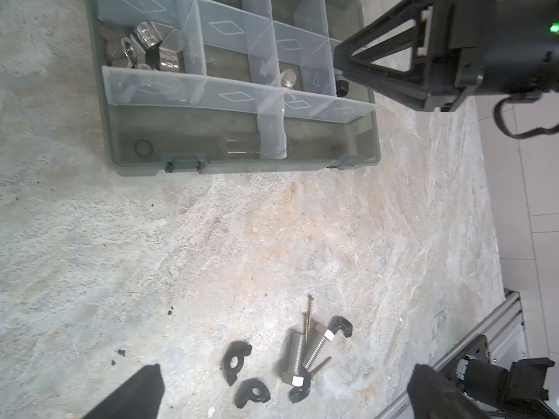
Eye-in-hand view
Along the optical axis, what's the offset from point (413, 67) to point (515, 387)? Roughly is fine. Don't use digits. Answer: Nineteen centimetres.
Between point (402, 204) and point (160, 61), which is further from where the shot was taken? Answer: Point (402, 204).
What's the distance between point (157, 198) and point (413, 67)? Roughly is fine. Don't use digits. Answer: Twenty-four centimetres.
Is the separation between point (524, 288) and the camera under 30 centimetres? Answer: No.
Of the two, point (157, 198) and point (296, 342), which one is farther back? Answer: Point (296, 342).
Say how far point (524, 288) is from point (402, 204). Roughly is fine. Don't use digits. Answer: Forty-eight centimetres.
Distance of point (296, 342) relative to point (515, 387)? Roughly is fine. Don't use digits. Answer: Thirty-eight centimetres.
